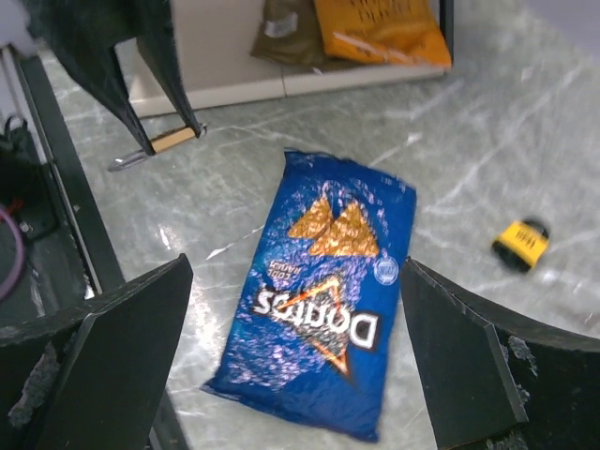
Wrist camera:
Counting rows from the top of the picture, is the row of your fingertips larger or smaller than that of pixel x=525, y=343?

Smaller

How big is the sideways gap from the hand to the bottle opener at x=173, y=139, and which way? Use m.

Left 0.09 metres

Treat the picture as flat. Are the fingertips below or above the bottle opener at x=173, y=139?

Below

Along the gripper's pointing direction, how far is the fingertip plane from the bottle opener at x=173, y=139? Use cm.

13 centimetres

